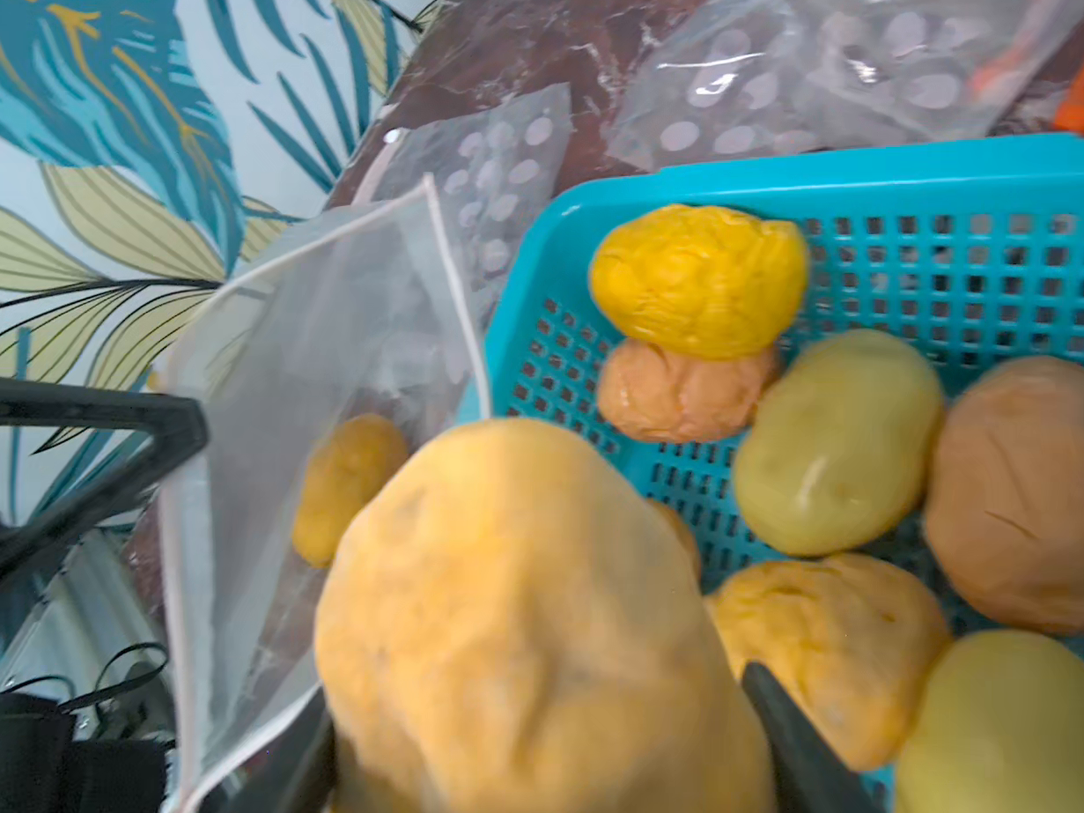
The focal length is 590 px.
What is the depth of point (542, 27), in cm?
55.5
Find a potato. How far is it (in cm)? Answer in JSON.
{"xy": [522, 611], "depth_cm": 7.1}
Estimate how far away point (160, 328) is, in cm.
61.9
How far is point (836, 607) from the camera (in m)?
0.204
